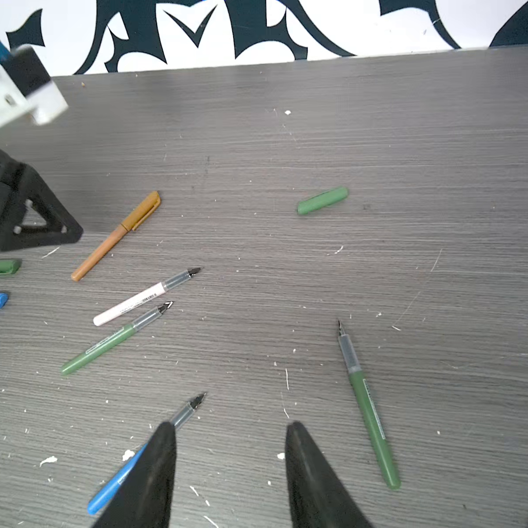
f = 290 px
Question: Sweeping right in the camera image, does the gripper travel away from or toward the green cap near x=334, y=195?
Answer: toward

Question: Does moving the orange-brown pen near x=146, y=207 a short way to the right in the image take it farther from the green pen near x=354, y=371?
Answer: no

Question: Suppose a robot must pull the orange-brown pen near x=146, y=207, not push it, so it ends up further off-centre in the image. Which side of the orange-brown pen near x=146, y=207 should the gripper hold, right or left?
Answer: left

Question: Judged from the camera's view, is the sentence 'the green cap near x=334, y=195 is not on the gripper's right' false or true?
Answer: false

Question: Suppose a camera move to centre the green pen near x=354, y=371 is too large. Which side of centre will the green pen near x=354, y=371 end up on, left or right?
Answer: left

Question: If this photo were flipped vertically, would the white-pink pen near x=181, y=277 appear on the left or right side of the gripper?
Answer: left

